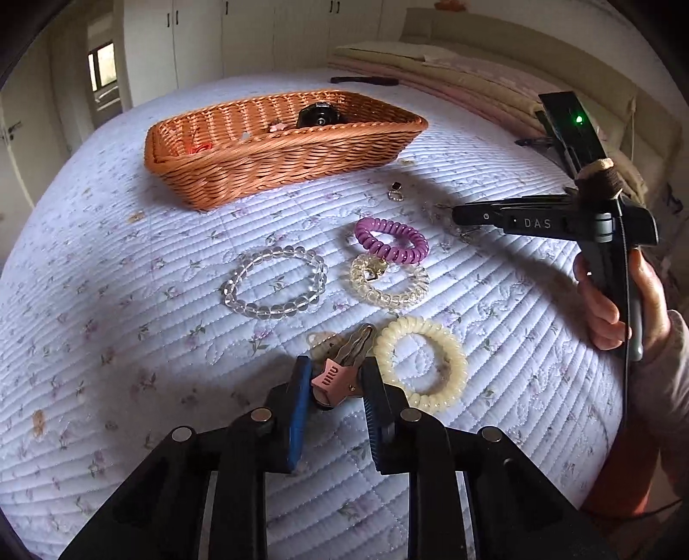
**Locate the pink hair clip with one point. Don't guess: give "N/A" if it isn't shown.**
column 334, row 379

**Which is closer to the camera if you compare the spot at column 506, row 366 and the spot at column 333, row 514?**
spot at column 333, row 514

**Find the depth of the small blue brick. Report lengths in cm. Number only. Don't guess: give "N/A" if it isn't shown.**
N/A

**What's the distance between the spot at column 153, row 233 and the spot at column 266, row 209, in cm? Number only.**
10.6

